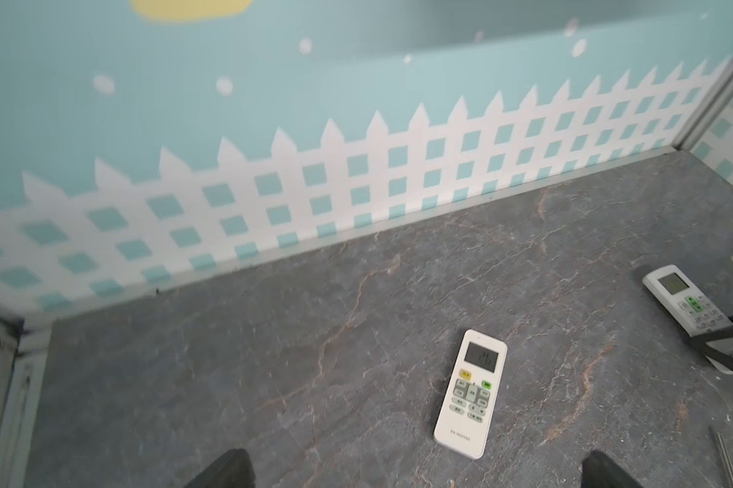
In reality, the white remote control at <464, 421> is 5 centimetres wide.
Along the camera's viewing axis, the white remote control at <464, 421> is 36 centimetres out.
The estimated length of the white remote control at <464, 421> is 13 centimetres.
